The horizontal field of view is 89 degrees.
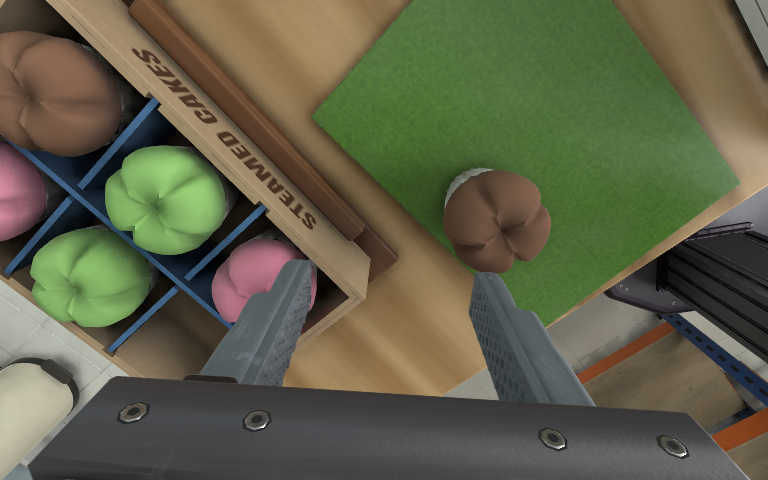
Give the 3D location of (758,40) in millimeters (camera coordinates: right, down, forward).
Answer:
(191, -102, 199)

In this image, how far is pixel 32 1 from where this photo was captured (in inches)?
6.42

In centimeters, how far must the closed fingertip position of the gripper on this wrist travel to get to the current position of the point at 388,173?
8.9

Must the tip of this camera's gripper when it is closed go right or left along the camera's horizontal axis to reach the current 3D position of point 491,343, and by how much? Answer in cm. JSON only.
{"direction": "right", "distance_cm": 3.3}

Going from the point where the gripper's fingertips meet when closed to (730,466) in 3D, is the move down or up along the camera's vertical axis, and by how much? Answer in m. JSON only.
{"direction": "down", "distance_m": 0.018}

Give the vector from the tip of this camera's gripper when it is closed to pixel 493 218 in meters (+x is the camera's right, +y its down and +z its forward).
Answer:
(0.046, -0.029, 0.012)

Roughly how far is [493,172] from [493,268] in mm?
45

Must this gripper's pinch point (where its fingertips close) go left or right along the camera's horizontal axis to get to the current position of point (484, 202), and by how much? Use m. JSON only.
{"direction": "right", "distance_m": 0.042}

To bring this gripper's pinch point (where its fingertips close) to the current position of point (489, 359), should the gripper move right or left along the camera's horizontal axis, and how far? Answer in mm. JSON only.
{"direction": "right", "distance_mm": 33}

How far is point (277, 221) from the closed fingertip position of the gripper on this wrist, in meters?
0.065

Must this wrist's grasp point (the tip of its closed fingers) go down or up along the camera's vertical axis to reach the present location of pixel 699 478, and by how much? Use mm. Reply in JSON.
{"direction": "down", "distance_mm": 18}

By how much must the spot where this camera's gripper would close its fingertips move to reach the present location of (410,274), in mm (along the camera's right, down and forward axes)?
(14, 3, 95)

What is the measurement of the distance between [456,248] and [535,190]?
0.046 m

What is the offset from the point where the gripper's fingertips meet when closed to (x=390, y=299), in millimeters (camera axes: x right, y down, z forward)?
(1, 21, 102)

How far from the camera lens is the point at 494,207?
173 millimetres

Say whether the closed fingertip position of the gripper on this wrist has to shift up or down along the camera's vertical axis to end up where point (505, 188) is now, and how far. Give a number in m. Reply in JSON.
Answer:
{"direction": "up", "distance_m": 0.042}

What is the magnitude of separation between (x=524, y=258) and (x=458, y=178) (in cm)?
6.1

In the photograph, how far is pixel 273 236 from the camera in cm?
20.6

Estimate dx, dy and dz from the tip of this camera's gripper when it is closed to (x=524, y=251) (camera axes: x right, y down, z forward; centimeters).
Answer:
(6.1, -1.4, 1.7)

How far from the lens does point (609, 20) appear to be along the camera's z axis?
0.199 meters
